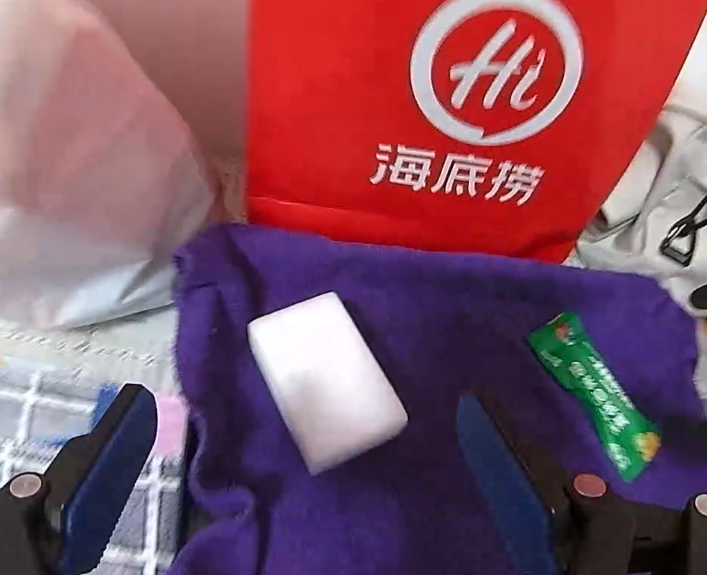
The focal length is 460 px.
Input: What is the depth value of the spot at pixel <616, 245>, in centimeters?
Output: 32.3
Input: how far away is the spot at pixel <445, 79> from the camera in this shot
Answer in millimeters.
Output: 190
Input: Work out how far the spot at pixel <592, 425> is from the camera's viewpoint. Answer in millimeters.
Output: 257
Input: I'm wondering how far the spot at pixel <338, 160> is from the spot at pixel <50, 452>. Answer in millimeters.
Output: 214
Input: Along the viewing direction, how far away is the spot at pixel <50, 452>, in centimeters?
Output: 18.8
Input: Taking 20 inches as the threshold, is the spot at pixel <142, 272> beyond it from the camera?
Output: No
